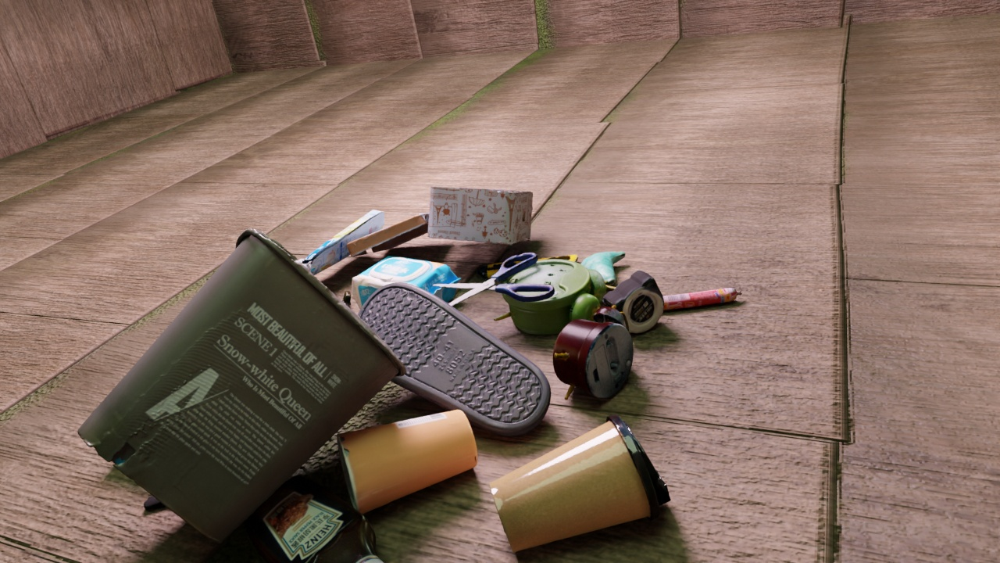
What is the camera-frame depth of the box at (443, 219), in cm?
111.2
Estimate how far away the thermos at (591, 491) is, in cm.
61.3
